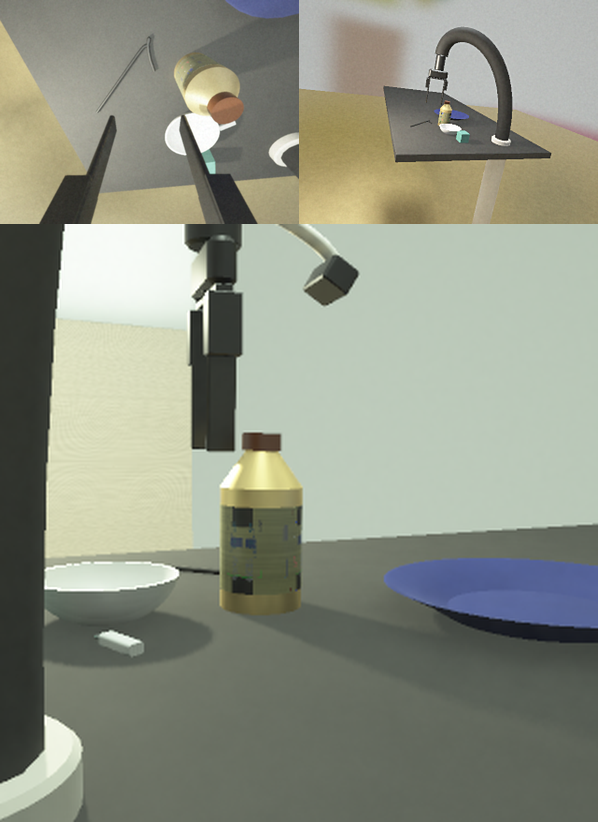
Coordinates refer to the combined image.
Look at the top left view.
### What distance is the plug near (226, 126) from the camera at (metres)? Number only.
0.306

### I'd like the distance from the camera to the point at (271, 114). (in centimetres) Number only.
30.0

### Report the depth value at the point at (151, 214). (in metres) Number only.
2.027

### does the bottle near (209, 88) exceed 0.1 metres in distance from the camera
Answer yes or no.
yes

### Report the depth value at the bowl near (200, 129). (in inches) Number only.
12.4

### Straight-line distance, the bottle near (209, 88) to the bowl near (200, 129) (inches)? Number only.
7.0

